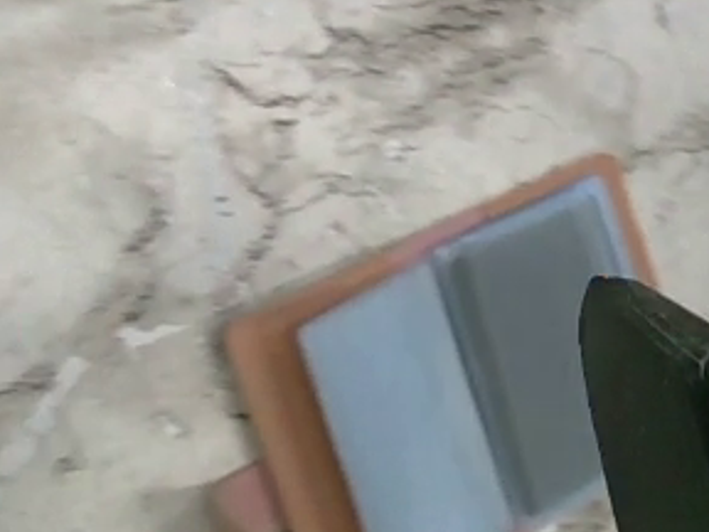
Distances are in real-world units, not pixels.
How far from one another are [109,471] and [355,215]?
0.340 feet

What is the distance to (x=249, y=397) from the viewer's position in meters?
0.303

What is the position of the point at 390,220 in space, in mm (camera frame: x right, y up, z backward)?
(11, 15, -333)

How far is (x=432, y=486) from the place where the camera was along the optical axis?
1.058 feet

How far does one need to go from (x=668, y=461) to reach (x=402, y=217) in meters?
0.221

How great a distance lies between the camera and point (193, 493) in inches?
11.78

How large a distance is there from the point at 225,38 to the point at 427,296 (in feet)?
0.325

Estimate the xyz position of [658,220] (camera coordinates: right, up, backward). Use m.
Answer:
(0.111, 0.017, -0.393)

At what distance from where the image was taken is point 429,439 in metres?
0.324

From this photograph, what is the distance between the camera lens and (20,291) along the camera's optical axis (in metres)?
0.275

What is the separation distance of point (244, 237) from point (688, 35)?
0.201m

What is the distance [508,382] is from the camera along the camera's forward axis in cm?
34.1

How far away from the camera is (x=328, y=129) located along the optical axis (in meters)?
0.323

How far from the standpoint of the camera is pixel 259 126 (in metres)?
0.311

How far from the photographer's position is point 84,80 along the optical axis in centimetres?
28.4

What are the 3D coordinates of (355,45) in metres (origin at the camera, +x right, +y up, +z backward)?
(0.000, 0.069, -0.328)

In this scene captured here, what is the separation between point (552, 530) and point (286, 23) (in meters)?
0.188
